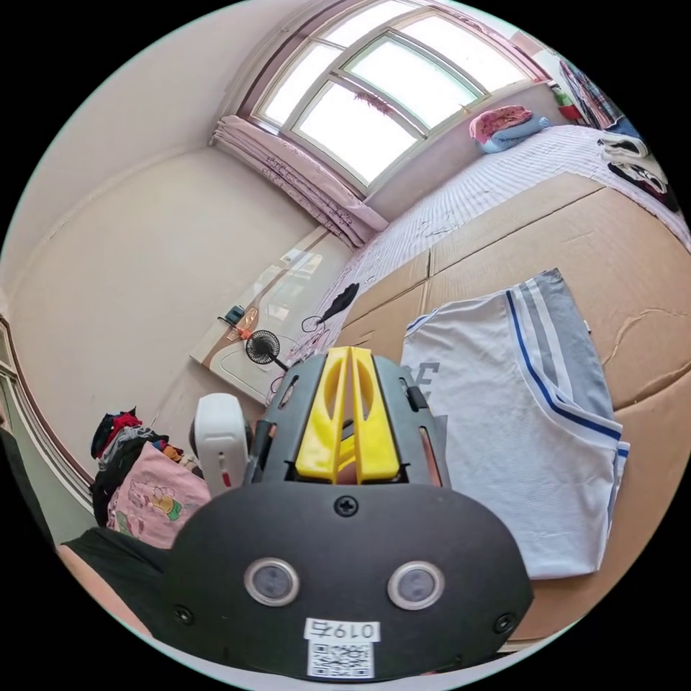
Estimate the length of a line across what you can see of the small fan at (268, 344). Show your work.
Physical size ≈ 22.4 cm
Edge pixels: (264, 364), (272, 333)
Size in pixels = √((272 - 264)² + (364 - 333)²) = 32 px
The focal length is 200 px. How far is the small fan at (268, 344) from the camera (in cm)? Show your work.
Depth = focal length × physical size / size in pixels = 200 × 22.4 / 32 = 140.0 cm
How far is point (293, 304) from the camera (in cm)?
206.3
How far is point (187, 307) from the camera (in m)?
1.545
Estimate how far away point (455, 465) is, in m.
0.273
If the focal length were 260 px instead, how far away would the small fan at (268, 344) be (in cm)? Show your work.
Depth = focal length × physical size / size in pixels = 260 × 22.4 / 32 = 182.0 cm
